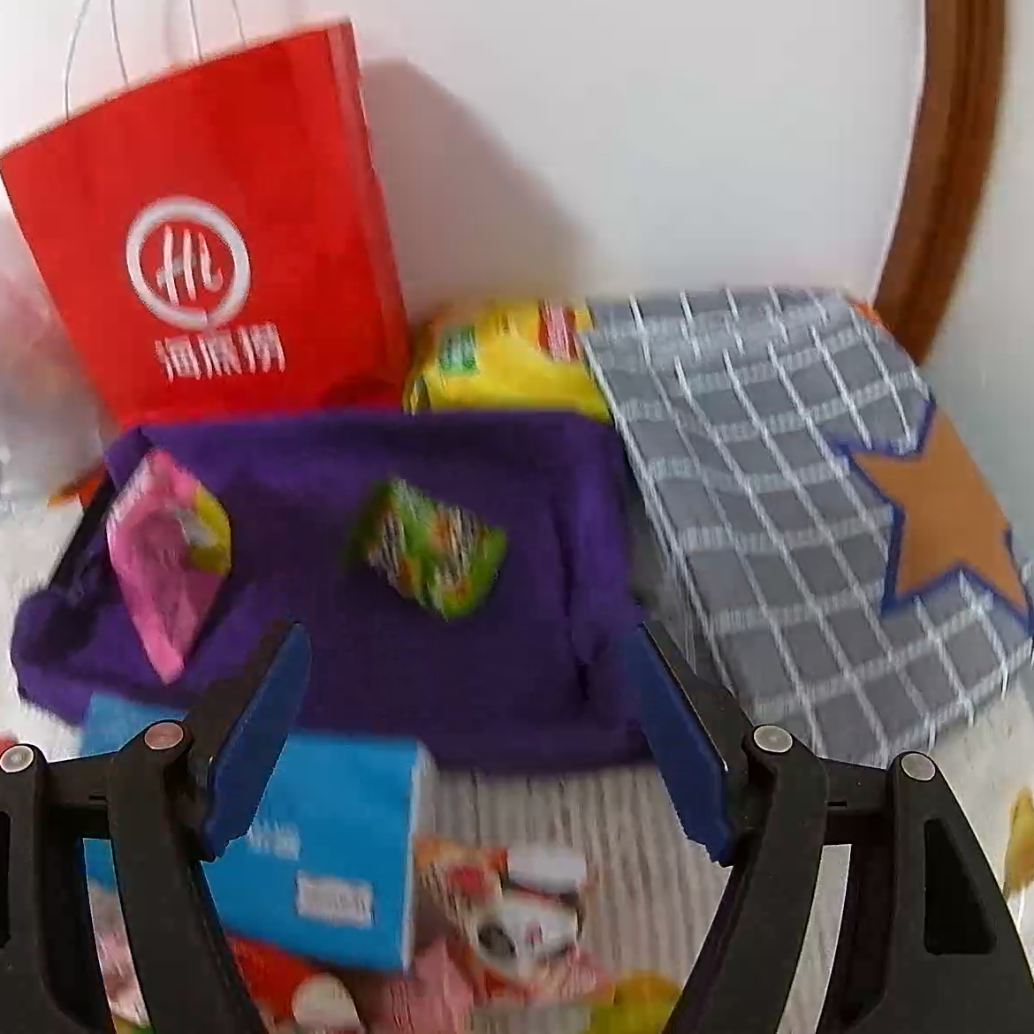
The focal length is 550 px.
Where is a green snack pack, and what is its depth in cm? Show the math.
Position in the image: (439, 557)
Edge pixels: (363, 513), (492, 585)
Size in the image = √((492 − 363)² + (585 − 513)²) = 148 px
Real size ≈ 7.5 cm
Distance = focal length × real size ÷ size in the image = 550 × 7.5 ÷ 148 = 27.9 cm
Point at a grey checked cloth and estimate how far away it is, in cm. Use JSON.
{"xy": [739, 398], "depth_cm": 32.9}
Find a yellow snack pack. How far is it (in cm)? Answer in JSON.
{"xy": [498, 353], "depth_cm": 36.1}
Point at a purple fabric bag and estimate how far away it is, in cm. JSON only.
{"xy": [518, 685], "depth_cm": 24.2}
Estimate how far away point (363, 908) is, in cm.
13.5
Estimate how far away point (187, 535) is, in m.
0.257
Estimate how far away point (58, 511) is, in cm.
35.0
